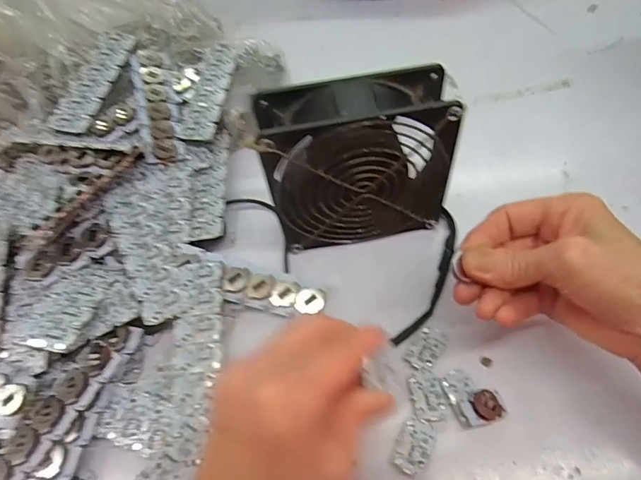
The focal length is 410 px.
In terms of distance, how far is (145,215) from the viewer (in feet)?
0.99

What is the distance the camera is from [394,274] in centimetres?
31.9

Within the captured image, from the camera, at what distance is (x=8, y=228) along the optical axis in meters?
0.30

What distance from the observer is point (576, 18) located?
45.2cm

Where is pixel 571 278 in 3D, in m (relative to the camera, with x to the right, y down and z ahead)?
(0.124, 0.019, 0.196)

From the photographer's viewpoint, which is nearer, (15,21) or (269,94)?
(269,94)

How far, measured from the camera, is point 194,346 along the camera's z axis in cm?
26.6

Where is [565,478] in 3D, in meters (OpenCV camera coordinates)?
(0.134, 0.131, 0.218)

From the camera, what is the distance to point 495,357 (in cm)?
25.8

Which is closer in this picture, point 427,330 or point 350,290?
point 427,330

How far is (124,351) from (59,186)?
0.478 feet

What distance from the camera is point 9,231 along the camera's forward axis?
295mm

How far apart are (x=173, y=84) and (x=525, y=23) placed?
391 millimetres

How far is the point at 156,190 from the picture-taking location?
12.32 inches

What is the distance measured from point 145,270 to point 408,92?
0.676 ft

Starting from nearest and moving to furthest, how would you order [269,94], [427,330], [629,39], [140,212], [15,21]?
[269,94] < [427,330] < [140,212] < [15,21] < [629,39]

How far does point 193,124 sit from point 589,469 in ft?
1.17

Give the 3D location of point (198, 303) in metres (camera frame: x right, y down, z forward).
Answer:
(-0.079, 0.041, 0.275)

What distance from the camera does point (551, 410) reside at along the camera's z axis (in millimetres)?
240

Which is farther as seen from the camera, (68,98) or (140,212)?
(68,98)

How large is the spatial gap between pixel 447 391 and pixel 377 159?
14.7cm

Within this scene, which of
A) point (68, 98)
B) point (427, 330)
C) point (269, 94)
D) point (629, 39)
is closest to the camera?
point (269, 94)

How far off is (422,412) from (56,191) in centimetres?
30.3
